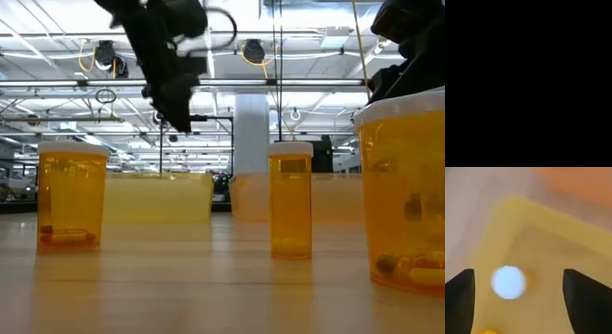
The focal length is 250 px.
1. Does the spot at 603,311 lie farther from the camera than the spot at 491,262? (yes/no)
No
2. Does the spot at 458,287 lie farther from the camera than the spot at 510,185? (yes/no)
No
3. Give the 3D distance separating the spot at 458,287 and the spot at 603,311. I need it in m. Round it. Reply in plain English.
approx 0.05 meters
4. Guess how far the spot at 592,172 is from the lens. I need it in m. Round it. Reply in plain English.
The camera is 0.26 meters from the spot at 592,172.
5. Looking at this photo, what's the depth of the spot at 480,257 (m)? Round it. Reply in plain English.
Roughly 0.27 meters from the viewpoint.
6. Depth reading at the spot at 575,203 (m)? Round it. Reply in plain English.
Depth: 0.26 meters.
